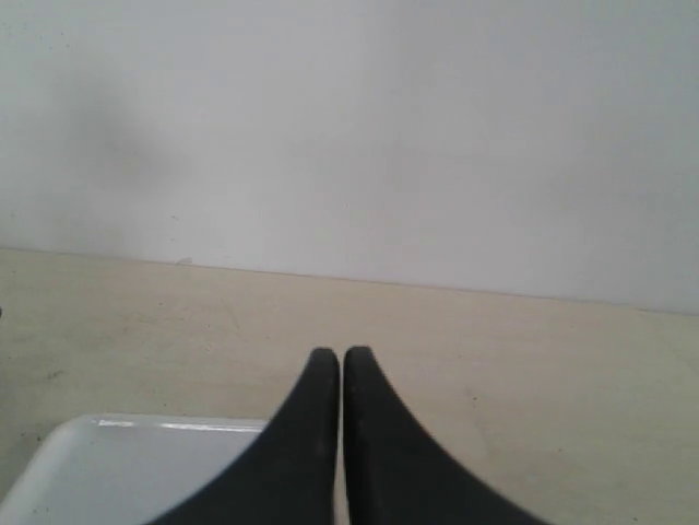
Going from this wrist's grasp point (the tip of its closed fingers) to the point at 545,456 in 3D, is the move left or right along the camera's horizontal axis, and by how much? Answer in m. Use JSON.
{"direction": "right", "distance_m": 0.158}

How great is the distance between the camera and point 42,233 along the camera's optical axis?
0.703 meters

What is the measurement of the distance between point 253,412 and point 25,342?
24.8 cm

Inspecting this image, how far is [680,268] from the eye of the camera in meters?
0.658

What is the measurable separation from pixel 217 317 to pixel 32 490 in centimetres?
25.4

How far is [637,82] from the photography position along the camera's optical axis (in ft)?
1.887

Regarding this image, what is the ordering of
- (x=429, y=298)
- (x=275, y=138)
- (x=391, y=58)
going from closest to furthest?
(x=391, y=58) → (x=275, y=138) → (x=429, y=298)

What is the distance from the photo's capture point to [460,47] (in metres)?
0.573

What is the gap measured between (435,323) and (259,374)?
21.6cm

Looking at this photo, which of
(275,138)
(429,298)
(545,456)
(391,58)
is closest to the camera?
(545,456)

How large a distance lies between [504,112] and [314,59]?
0.217 m

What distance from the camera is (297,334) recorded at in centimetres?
57.3

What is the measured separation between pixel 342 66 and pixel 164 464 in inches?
16.61

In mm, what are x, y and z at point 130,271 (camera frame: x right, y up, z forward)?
(-274, -41, 683)

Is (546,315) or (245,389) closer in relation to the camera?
(245,389)

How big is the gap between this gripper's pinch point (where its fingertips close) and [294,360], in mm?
420

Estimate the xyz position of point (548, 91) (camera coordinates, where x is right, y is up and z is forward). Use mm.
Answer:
(217, 159, 585)

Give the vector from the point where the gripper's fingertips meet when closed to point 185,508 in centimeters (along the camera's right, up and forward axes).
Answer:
(-1.8, 0.1, -5.8)

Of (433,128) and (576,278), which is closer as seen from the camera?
(433,128)

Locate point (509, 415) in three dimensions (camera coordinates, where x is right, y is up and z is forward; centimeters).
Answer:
(14.2, -15.4, 47.5)

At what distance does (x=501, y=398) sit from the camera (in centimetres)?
49.6

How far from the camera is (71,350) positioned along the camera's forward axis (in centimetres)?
52.0

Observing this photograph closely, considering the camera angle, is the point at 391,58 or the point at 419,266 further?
the point at 419,266

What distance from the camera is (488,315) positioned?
25.26 inches

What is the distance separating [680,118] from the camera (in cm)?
58.7

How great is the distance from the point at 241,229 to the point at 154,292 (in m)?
0.128

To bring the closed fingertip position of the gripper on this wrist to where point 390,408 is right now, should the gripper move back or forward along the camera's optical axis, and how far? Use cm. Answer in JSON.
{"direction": "back", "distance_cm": 3.2}
